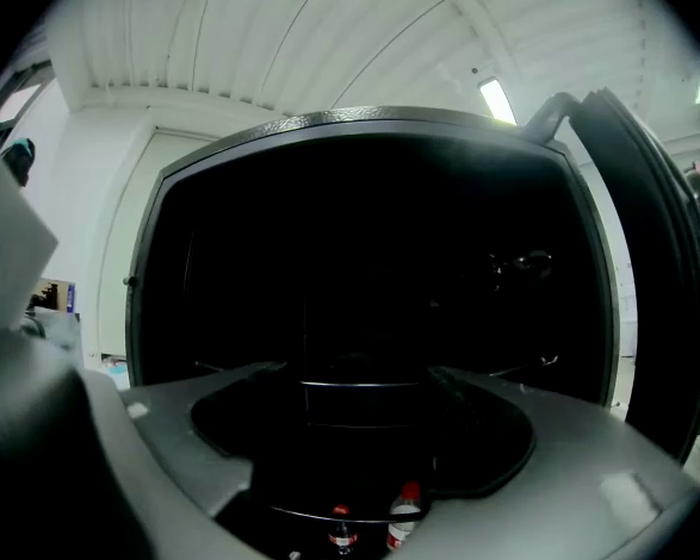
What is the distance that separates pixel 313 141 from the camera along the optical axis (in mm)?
86

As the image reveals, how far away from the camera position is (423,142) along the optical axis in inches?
3.22

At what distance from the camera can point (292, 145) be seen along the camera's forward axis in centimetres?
8.8

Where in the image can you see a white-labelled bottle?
(402,508)

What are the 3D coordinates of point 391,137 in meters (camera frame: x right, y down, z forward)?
(0.022, -0.078, 0.082)

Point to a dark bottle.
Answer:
(341, 533)

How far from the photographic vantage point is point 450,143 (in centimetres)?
8.0

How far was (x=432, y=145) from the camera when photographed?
83 millimetres

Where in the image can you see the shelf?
[359, 387]

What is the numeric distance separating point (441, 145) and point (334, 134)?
2.44 inches

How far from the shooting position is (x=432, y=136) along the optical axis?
0.079 metres

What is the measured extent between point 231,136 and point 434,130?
5.39 inches

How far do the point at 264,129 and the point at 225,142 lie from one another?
3.2cm

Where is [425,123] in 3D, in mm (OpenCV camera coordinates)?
(43, -92, 80)

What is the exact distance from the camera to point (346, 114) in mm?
86

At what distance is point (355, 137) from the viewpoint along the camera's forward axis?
0.274ft
